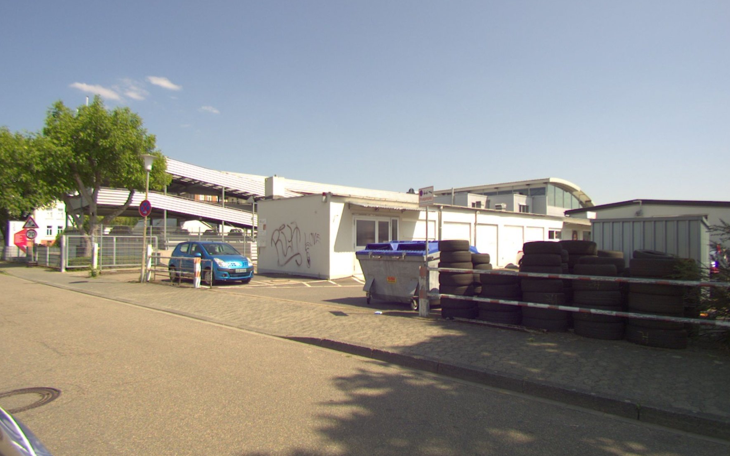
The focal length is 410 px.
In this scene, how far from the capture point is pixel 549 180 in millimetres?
58149

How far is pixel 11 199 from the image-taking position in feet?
122

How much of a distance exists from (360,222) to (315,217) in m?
1.82

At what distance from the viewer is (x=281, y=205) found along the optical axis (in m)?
18.5

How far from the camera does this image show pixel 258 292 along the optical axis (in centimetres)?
1159

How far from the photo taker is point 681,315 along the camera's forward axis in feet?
17.7

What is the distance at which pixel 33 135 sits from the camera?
72.9ft

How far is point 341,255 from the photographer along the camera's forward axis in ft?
52.9

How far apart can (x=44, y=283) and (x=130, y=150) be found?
461 inches

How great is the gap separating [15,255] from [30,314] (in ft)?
96.3

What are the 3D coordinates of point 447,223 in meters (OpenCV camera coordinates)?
(4.08, -0.22, 20.71)

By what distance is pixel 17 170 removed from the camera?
74.0 feet

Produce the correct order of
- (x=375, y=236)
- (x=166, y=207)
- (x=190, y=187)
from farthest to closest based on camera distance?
(x=190, y=187) → (x=166, y=207) → (x=375, y=236)

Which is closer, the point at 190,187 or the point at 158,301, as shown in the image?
the point at 158,301

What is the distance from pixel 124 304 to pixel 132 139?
16884 mm

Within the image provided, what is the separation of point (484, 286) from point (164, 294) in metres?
9.13

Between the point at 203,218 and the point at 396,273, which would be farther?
the point at 203,218

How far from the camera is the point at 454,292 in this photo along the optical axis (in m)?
7.37

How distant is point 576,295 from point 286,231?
13.3 metres

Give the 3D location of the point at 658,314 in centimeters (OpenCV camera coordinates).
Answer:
(377, 108, 546)

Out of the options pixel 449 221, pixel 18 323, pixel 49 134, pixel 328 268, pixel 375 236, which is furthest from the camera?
pixel 49 134

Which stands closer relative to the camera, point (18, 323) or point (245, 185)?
point (18, 323)

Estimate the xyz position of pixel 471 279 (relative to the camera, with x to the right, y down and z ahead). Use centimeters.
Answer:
(189, 89, 742)
